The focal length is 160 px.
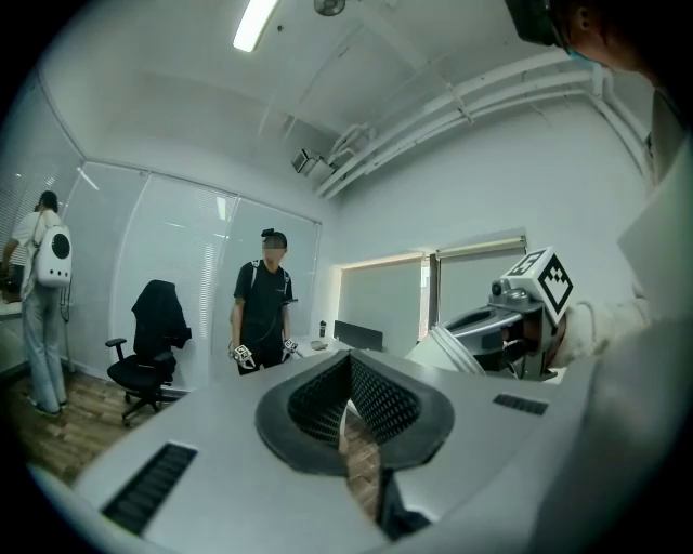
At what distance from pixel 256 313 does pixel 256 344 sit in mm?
234

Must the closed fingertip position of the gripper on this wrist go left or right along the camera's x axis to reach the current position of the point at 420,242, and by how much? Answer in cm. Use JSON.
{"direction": "right", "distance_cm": 62.8}

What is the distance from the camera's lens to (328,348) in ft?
5.104

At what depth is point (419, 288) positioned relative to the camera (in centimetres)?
142.8

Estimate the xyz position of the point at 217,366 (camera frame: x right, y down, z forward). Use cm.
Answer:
(-140.3, 99.1, 135.0)

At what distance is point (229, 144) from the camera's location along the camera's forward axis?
1492mm

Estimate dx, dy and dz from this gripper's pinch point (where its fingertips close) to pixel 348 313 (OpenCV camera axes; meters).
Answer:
(-0.001, 0.461, 2.022)

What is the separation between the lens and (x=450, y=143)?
1188 millimetres

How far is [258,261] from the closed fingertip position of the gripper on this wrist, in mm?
1309

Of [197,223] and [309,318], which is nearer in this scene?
[197,223]

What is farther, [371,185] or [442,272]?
[371,185]

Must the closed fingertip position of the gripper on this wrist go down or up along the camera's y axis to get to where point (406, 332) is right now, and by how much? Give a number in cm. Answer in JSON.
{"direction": "down", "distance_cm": 49.3}

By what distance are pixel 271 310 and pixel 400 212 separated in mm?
1510

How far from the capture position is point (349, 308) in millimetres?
2126

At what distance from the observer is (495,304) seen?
0.177 meters

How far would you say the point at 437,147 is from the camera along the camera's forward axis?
1304 millimetres

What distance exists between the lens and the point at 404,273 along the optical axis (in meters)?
1.583

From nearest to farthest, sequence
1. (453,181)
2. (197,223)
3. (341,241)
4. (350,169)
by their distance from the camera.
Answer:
(453,181) → (197,223) → (350,169) → (341,241)

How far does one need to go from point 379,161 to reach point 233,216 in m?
1.749

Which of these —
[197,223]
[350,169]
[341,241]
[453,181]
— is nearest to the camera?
[453,181]

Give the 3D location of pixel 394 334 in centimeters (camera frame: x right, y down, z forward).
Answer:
(46.5, 59.9, 153.2)

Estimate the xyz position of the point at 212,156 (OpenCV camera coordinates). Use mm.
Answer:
(-1637, -1440, 1388)

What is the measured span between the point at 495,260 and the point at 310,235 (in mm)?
2086

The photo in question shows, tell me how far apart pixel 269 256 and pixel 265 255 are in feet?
0.103

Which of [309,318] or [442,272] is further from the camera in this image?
[309,318]

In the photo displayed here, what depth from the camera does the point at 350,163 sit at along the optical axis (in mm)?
1663

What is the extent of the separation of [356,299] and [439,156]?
184.7 centimetres
